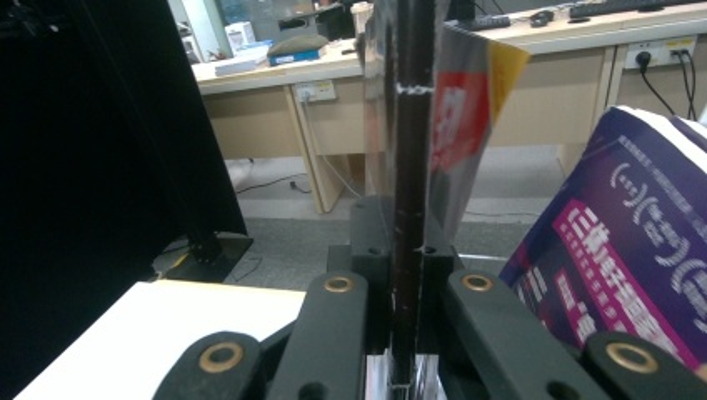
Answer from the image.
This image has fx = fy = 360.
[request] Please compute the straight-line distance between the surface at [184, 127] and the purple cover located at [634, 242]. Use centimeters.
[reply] 141.0
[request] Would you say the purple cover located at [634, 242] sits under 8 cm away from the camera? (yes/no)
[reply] no
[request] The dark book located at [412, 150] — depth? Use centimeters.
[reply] 5.8
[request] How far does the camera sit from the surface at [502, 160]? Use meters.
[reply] 1.976
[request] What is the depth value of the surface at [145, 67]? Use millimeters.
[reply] 1213
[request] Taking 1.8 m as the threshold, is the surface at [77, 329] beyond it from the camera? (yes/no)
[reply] no
